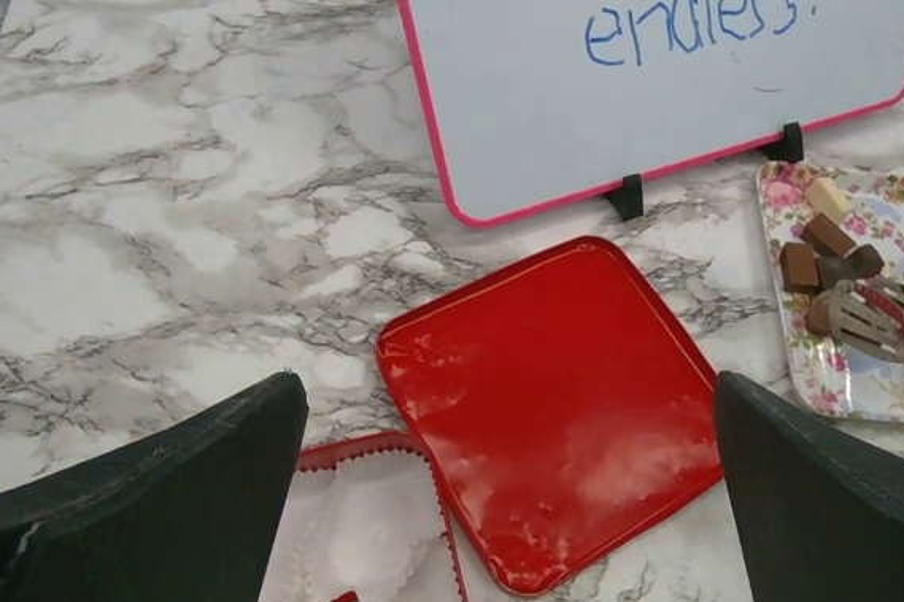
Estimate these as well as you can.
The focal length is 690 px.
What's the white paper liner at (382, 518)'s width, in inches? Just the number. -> 2.3
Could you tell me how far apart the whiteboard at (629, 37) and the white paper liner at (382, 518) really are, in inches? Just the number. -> 13.5
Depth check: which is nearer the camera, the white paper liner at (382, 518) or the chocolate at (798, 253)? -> white paper liner
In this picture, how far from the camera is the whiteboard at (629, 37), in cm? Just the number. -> 46.4
